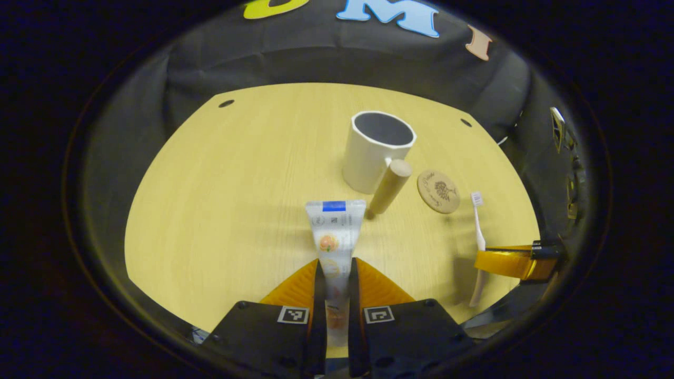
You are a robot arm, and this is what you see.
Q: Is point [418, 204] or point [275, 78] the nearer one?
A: Point [418, 204].
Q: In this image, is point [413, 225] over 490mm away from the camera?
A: No.
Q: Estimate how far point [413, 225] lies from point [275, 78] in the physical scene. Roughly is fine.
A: 705mm.
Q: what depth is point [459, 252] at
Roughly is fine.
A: 210mm.
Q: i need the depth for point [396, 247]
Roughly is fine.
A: 214mm.
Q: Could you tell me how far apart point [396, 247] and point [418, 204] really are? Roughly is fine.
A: 94mm.
